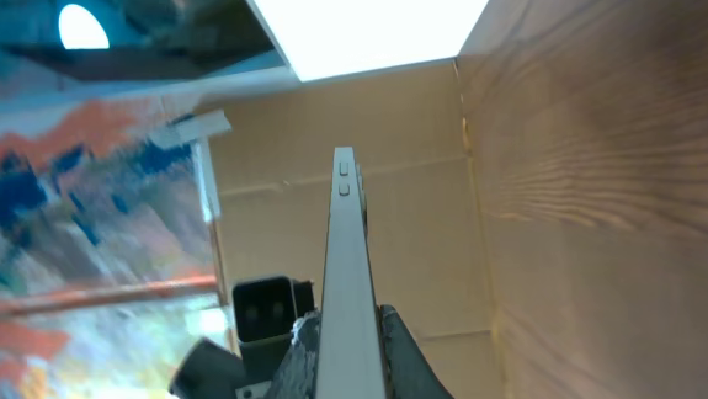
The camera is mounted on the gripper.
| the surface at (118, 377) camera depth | 932 millimeters. |
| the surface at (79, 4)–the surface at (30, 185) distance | 561 millimeters. |
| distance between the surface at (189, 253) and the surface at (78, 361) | 392 millimeters. |
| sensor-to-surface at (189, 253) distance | 911 millimeters. |
